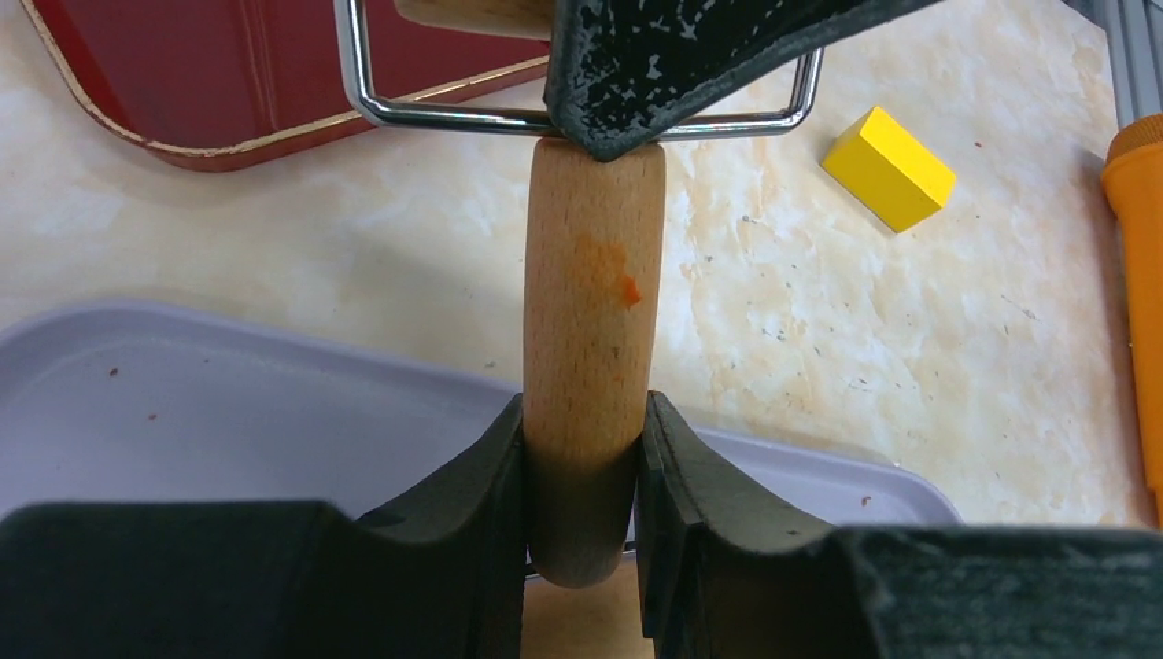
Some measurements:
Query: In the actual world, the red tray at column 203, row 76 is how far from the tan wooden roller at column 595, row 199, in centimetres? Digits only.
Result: 16.8
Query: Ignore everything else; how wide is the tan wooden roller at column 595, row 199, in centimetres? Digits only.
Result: 2.2
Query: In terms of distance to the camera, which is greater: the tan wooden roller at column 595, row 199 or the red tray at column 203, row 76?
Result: red tray
